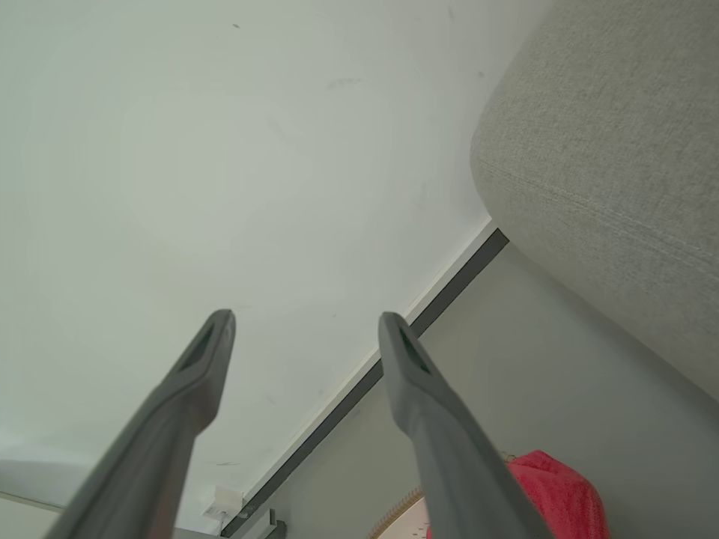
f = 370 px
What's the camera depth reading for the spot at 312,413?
About 0.893 m
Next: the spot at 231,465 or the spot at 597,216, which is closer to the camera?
The spot at 597,216
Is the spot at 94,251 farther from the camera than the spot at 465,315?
Nope
